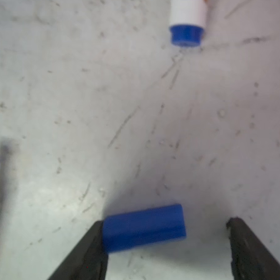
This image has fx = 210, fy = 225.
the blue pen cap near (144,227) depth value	8.6 cm
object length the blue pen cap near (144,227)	3.4 cm
